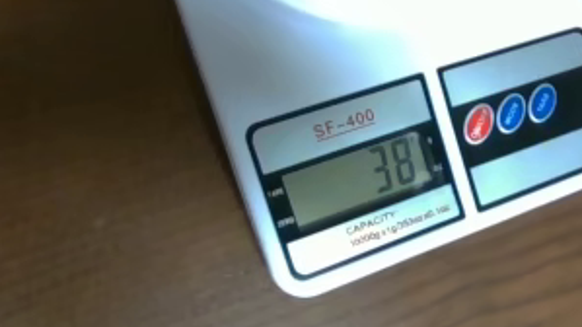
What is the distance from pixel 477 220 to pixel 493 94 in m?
0.048

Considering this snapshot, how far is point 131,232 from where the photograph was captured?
224 millimetres

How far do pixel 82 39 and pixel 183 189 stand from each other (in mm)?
62

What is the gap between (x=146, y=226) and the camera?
0.225 m

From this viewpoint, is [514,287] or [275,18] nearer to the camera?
[275,18]

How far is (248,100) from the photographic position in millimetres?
214

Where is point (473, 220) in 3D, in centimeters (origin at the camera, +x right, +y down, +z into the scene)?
(6.8, 2.1, 22.8)

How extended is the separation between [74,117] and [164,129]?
1.15 inches

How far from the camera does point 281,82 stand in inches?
8.50

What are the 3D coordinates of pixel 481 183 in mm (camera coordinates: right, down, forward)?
(71, 8, 229)

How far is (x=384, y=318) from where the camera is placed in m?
0.233

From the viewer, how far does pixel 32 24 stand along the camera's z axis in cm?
22.8

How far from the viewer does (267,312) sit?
22.7 cm

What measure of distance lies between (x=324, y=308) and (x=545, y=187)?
0.097 metres

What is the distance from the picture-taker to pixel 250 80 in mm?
214

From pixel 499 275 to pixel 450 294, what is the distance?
22 mm

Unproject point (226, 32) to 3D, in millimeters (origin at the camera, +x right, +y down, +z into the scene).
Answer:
(-20, -43, 215)

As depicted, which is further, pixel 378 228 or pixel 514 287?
pixel 514 287

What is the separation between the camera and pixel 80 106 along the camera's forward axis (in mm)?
227

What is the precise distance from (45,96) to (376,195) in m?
0.117
